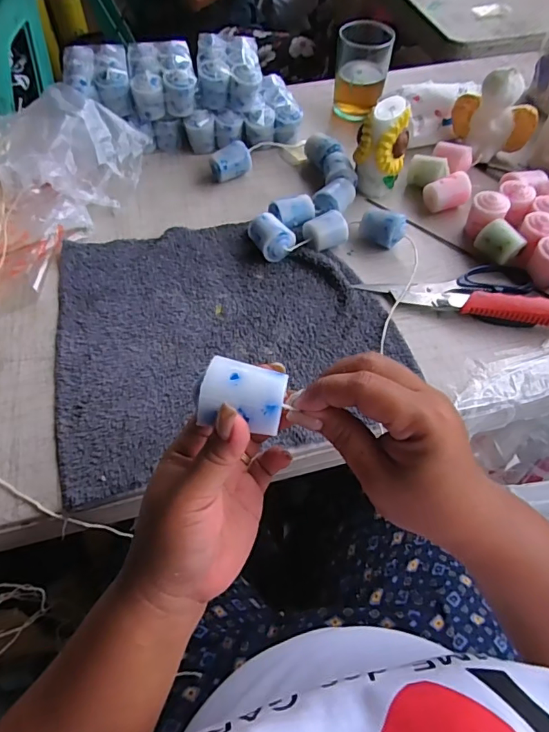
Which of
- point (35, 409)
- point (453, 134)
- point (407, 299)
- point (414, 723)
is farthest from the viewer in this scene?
point (453, 134)

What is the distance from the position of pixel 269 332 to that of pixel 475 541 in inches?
10.61

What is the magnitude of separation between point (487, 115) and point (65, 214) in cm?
51.9

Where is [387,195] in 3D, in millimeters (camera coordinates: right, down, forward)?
(142, -214, 591)

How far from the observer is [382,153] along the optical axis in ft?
1.746

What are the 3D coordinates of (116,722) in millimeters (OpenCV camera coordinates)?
(-82, 184, 243)

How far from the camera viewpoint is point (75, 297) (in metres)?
0.482

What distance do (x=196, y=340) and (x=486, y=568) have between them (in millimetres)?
303

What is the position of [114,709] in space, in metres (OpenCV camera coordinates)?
(-0.083, 0.177, 0.243)

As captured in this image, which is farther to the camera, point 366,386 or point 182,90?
point 182,90

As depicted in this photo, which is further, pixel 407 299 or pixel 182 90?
pixel 182 90

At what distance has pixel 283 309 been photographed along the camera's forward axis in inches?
18.67

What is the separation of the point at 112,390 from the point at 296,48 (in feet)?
3.616

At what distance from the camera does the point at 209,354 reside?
1.445 ft

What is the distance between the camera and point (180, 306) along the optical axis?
475mm

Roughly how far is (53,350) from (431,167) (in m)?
0.471

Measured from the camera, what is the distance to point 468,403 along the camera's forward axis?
16.52 inches

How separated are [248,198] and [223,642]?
0.483 m

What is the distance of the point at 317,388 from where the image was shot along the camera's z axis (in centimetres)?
24.5

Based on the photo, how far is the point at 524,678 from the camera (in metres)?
0.232

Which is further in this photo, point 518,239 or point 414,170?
point 414,170

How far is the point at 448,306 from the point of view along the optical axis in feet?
1.533

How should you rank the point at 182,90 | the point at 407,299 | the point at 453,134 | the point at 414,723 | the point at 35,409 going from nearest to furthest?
the point at 414,723
the point at 35,409
the point at 407,299
the point at 182,90
the point at 453,134
